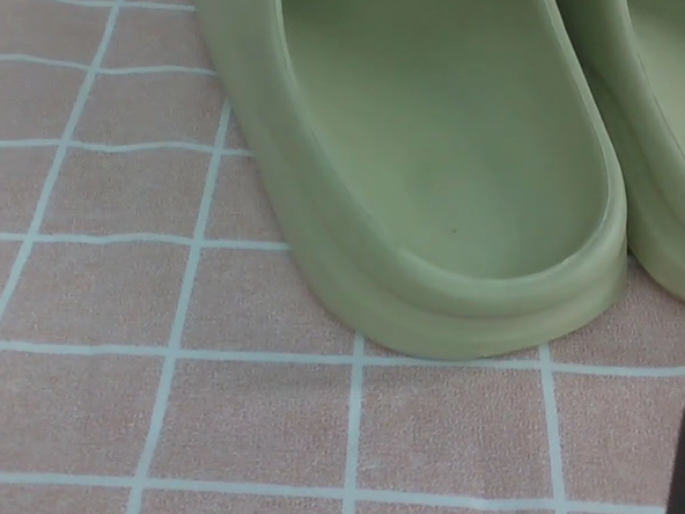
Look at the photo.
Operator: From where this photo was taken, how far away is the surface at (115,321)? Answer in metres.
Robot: Measured from the camera, the surface at (115,321) is 0.278 metres away.
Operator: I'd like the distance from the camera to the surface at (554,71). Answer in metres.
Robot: The surface at (554,71) sits 0.294 metres from the camera.
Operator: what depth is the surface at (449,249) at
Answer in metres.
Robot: The depth of the surface at (449,249) is 0.277 metres.
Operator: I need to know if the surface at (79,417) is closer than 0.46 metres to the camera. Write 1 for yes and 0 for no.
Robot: 1
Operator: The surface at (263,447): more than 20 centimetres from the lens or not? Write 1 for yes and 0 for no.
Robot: 1
